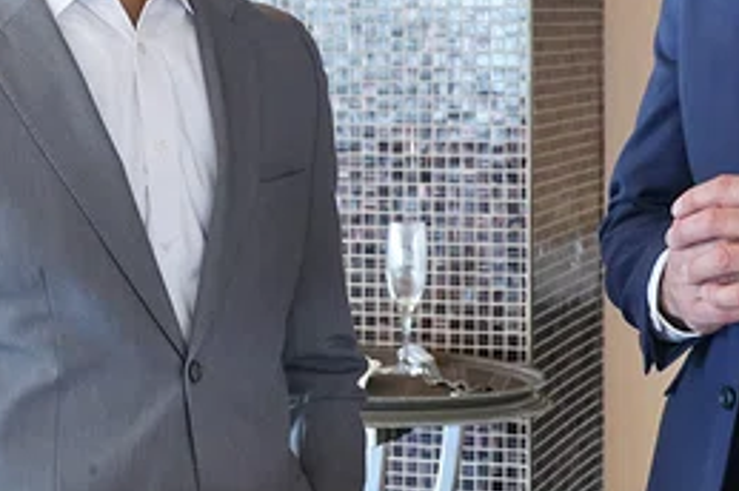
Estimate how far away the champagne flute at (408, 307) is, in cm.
343.2
